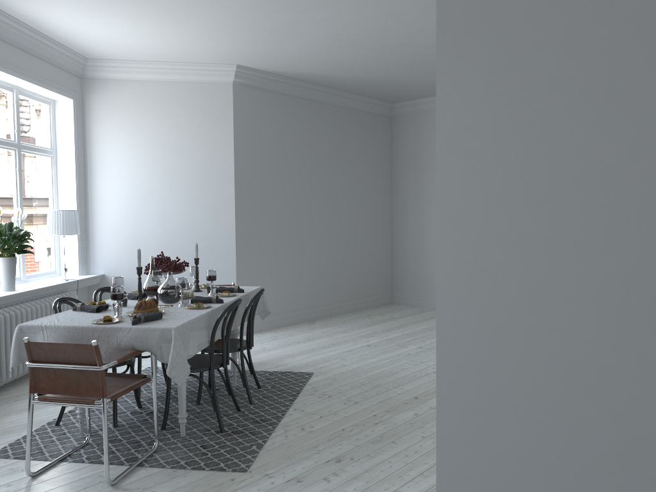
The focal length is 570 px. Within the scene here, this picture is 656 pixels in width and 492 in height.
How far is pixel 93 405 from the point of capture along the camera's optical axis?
10.4 ft

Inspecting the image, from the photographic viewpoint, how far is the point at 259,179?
24.2 feet

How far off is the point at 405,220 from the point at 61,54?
220 inches

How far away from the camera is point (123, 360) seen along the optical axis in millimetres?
3288

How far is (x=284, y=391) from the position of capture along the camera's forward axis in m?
4.88

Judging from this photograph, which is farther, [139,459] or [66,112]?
[66,112]

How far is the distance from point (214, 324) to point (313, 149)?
455 centimetres

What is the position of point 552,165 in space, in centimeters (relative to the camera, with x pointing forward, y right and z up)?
(137, 54, 19)

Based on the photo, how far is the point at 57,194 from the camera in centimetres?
660

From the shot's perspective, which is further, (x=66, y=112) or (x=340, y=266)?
(x=340, y=266)

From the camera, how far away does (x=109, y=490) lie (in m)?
3.14

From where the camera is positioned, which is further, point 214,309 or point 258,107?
point 258,107

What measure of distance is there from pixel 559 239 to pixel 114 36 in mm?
5583

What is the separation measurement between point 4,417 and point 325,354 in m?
3.06

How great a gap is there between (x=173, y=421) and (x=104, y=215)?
3480 mm

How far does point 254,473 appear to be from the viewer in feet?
10.9

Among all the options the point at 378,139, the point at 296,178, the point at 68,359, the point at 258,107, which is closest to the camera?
the point at 68,359

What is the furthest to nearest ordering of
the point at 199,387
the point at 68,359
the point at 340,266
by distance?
the point at 340,266 → the point at 199,387 → the point at 68,359

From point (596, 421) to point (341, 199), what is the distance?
24.3ft

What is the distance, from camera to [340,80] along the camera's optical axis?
25.4ft

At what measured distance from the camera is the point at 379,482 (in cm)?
320

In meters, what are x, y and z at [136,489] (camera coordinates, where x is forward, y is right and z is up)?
(3.14, -1.06, -1.35)

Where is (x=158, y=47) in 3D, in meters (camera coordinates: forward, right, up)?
(6.16, -1.84, 2.15)
